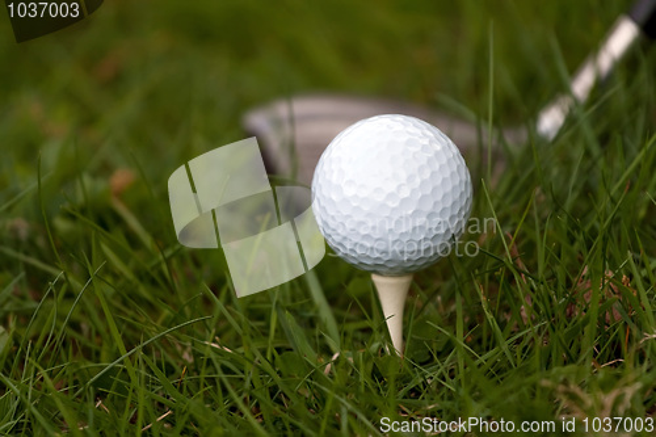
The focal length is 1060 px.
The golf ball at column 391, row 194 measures 4 centimeters across.
